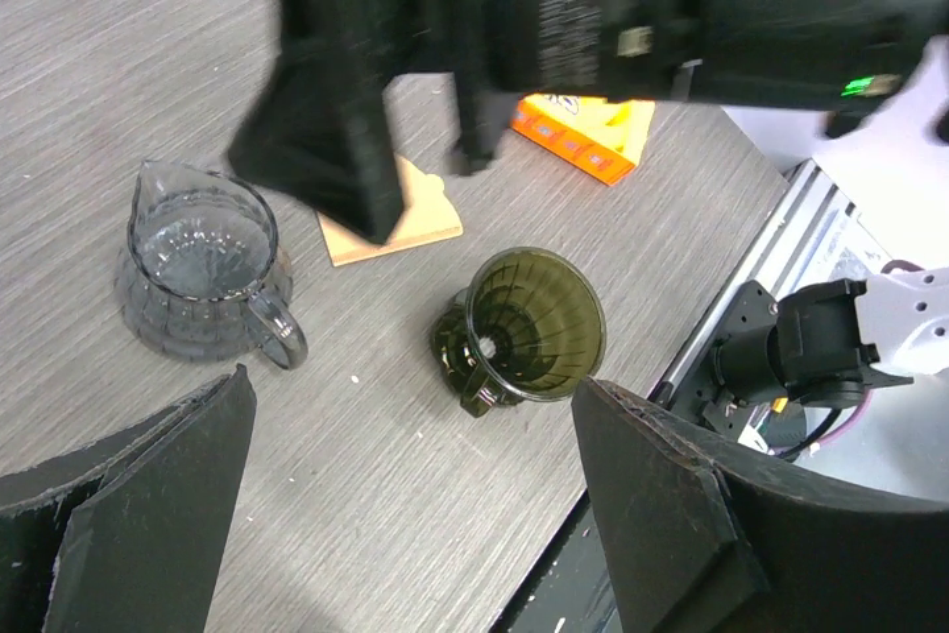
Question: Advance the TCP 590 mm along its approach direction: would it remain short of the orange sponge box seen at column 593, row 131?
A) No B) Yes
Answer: A) No

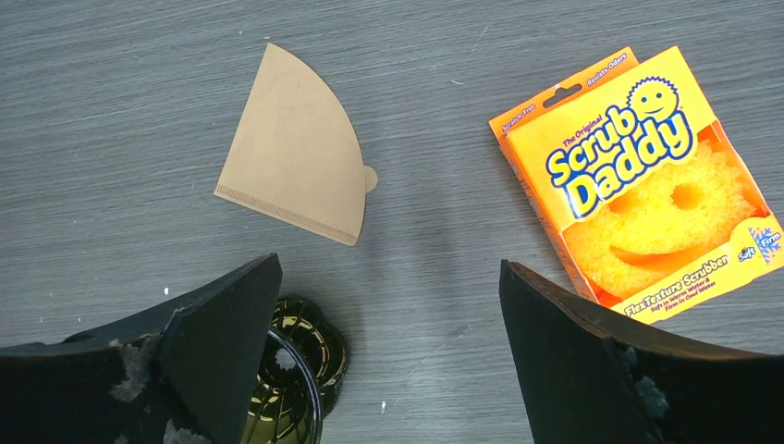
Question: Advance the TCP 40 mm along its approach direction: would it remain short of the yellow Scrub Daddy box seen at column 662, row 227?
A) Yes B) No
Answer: A) Yes

